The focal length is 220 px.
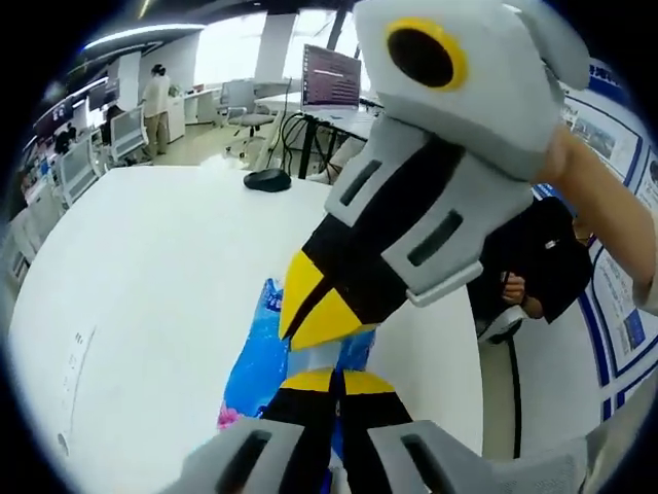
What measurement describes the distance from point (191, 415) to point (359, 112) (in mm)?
954

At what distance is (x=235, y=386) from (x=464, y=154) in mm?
164

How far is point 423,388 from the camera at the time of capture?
21.9cm

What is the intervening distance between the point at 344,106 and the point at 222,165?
1.892 meters

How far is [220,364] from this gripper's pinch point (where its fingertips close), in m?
0.151

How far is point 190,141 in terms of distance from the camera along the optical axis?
229.8 cm

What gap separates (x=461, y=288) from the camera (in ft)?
1.116

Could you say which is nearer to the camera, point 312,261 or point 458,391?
point 312,261

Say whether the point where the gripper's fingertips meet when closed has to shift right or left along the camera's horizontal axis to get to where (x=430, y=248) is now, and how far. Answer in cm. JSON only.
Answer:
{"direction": "right", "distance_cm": 3.6}

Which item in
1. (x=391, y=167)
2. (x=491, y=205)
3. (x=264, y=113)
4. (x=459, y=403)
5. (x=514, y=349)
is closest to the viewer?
(x=491, y=205)

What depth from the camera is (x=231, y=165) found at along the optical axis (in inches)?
76.88

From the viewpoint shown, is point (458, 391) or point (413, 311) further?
point (413, 311)

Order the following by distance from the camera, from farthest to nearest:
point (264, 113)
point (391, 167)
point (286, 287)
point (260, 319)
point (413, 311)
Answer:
point (264, 113) > point (413, 311) > point (260, 319) > point (286, 287) > point (391, 167)

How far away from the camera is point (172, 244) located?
0.273 metres

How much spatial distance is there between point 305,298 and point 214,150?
9.812 feet

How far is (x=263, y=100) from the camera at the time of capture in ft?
4.347

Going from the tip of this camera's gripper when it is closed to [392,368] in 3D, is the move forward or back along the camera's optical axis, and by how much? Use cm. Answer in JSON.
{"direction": "forward", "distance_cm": 10.7}

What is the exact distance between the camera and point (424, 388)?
219 millimetres

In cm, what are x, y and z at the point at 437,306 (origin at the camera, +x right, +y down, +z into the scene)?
(15.0, 5.7, 30.5)

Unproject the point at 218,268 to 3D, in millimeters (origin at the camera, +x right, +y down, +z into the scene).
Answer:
(-167, -1, 268)

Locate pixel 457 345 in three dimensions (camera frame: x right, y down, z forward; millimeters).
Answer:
(169, 110, 266)

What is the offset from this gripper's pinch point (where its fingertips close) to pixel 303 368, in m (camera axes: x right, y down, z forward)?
(-0.017, 0.005, -0.014)

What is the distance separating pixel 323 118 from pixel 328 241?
1.958ft

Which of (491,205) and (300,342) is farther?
(300,342)

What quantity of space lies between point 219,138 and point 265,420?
352.7cm

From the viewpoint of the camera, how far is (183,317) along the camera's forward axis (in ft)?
0.693

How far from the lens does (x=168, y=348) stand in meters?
0.182
